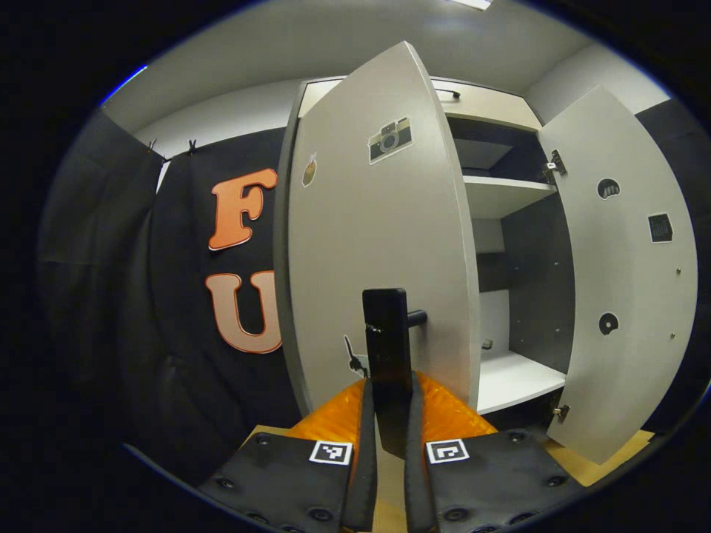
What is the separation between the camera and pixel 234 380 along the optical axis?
0.225m

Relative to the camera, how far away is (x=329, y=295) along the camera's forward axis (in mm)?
149

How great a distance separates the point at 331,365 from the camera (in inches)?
5.91

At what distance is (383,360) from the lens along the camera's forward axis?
0.338 feet

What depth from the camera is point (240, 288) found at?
225 millimetres

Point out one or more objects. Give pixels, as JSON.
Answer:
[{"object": "white shoe cabinet", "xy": [506, 196]}]

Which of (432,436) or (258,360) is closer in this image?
(432,436)

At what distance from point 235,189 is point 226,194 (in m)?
0.013

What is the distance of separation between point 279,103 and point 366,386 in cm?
38.0

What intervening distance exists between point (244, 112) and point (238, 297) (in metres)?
0.297

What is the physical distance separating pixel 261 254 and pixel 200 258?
8.2cm

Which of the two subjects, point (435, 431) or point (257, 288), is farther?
point (257, 288)

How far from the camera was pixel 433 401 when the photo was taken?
8.6 centimetres

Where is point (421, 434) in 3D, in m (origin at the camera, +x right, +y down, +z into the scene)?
(0.021, 0.068, 0.061)

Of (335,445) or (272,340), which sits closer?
(335,445)

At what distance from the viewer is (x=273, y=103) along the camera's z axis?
0.817 feet

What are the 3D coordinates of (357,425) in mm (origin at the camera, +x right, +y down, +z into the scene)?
(-2, 71, 74)

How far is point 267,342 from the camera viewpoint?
222 mm
